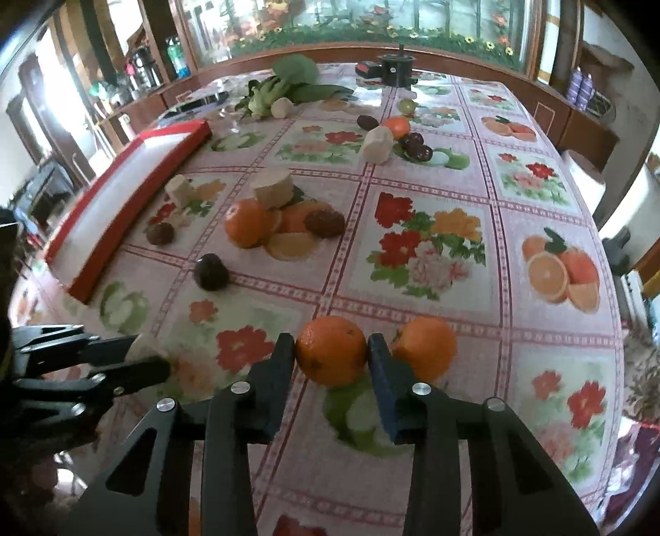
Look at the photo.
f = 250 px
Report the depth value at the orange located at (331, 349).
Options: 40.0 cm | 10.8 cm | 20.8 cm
10.8 cm

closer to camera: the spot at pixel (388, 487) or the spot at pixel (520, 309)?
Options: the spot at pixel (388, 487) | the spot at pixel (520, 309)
the spot at pixel (388, 487)

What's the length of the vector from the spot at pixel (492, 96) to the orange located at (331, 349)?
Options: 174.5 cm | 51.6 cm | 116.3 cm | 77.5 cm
51.6 cm

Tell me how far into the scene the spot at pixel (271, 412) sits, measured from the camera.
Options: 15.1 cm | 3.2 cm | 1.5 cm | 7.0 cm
7.0 cm

